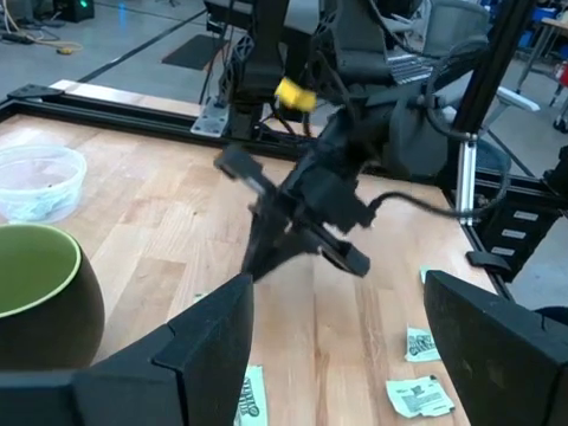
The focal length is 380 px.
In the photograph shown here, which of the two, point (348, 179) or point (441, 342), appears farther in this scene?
point (348, 179)

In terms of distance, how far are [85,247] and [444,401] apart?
0.381 metres

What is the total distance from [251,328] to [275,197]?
0.813ft

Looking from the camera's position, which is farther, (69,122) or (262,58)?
(69,122)

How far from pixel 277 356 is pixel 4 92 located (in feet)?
10.481

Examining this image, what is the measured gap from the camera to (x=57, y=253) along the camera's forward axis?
278mm

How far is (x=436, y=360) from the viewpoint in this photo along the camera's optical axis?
357mm

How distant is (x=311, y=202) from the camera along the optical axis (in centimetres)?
31.7

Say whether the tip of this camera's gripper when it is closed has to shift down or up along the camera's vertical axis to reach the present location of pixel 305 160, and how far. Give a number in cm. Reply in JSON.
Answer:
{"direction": "up", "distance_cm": 7.0}

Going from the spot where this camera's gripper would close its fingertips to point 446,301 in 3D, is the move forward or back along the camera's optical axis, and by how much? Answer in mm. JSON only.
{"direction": "back", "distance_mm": 18}

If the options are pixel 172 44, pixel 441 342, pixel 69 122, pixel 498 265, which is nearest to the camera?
pixel 441 342

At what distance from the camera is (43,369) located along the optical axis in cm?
24.6

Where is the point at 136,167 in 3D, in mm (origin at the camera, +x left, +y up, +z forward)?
(211, 65, 559)

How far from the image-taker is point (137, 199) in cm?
49.6

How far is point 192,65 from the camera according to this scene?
380.1 centimetres

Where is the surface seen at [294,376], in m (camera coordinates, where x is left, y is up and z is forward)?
(-0.009, -0.139, 0.323)

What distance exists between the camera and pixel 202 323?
7.5 cm

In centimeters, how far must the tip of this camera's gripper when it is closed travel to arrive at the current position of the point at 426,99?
24.6

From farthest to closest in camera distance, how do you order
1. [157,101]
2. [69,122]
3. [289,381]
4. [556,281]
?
[556,281] → [157,101] → [69,122] → [289,381]

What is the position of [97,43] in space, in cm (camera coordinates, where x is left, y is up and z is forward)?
(188.5, 171.8, 395.5)

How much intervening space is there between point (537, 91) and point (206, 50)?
4.084 meters

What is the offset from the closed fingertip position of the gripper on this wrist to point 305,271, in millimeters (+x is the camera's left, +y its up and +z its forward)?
(-10, -46, 325)

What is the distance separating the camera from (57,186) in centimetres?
41.2

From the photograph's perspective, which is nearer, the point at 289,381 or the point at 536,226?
the point at 289,381

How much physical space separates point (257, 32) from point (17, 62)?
3537 mm

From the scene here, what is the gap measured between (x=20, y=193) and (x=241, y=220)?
235mm

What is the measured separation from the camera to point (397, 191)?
56.4cm
